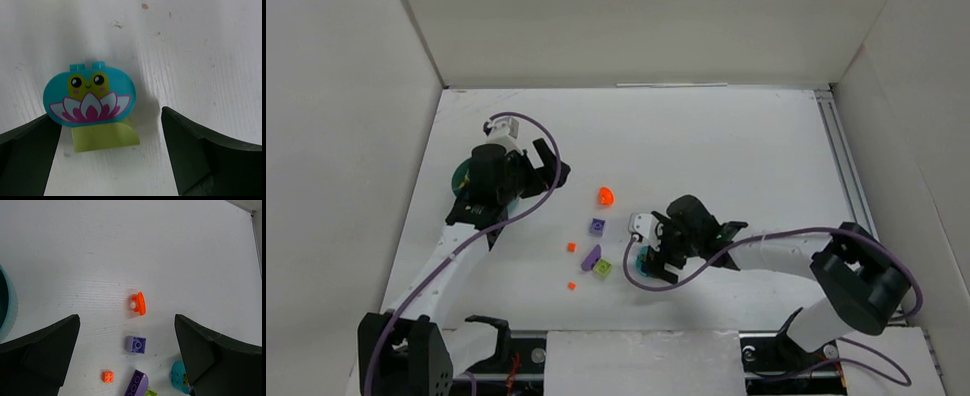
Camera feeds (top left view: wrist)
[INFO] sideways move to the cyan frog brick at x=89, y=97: Left 14 millimeters
